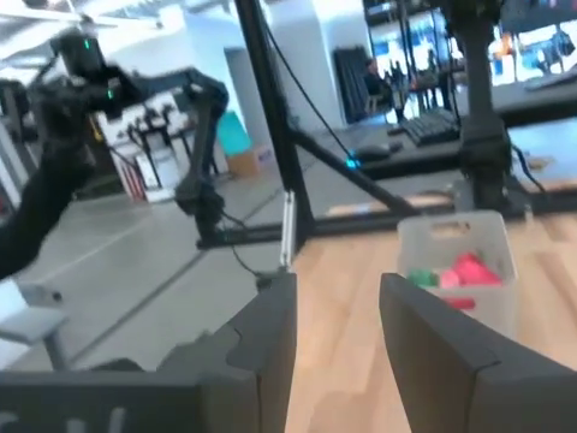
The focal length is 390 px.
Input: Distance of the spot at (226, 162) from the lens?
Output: Maybe 5.287 m.
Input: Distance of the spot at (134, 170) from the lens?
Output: Maybe 5.844 m.
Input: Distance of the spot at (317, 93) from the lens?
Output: Maybe 5.299 m.
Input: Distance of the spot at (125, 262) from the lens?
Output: Maybe 3.763 m.
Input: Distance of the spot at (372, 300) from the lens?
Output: Maybe 0.545 m.
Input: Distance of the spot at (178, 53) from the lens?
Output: Maybe 5.261 m.
